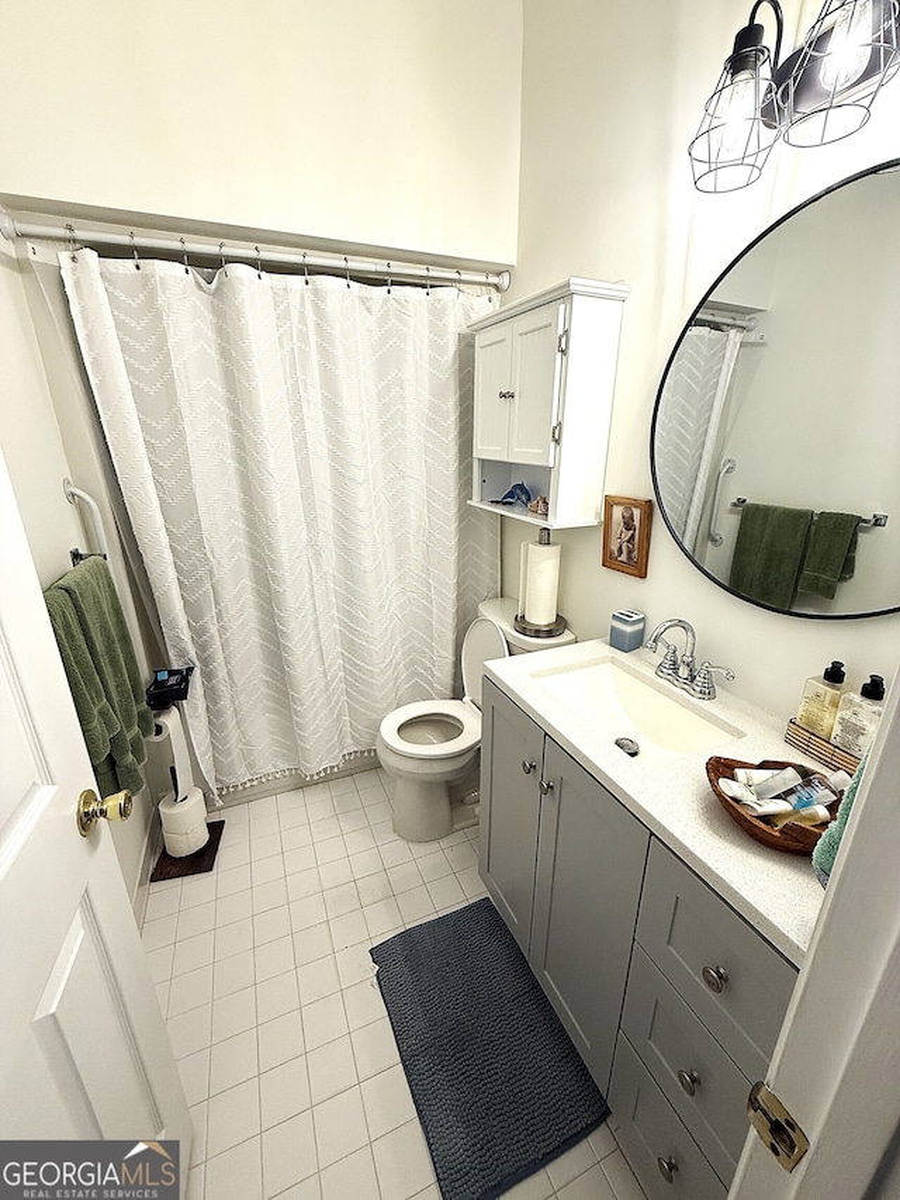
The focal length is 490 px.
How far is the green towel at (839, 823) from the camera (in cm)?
68.5
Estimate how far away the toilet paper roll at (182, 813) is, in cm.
181.7
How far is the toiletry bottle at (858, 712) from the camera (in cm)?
92.2
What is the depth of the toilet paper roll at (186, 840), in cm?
184.4
